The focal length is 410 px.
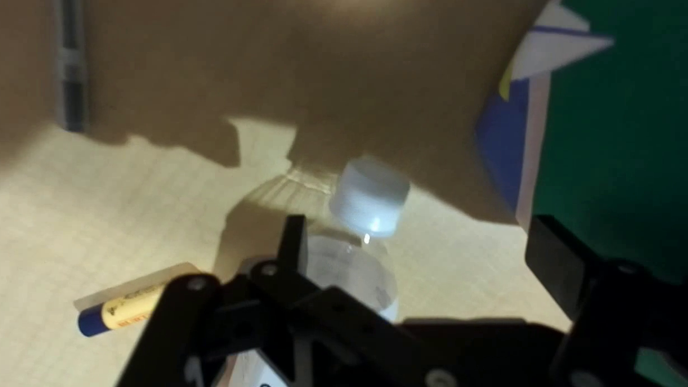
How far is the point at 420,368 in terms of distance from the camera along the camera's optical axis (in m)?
0.072

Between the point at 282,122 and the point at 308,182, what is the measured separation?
0.035m

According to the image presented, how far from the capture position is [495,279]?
261 mm

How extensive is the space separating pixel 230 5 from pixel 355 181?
95 mm

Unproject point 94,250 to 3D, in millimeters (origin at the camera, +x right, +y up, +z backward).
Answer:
(-135, -31, -221)

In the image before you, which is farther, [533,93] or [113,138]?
[113,138]

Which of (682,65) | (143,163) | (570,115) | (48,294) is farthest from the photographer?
(48,294)

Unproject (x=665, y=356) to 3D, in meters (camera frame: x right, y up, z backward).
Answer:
(0.092, -0.046, -0.118)

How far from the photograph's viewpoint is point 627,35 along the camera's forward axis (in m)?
0.131

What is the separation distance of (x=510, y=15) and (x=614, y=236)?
0.114 meters

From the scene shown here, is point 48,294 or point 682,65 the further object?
point 48,294

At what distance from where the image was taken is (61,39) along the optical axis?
0.171 meters

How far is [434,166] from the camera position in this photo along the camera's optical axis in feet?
0.734

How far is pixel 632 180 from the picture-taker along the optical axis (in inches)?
5.28

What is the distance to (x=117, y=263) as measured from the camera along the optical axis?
0.226 metres

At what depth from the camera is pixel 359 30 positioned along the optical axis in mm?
190

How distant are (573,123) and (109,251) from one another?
0.759 feet
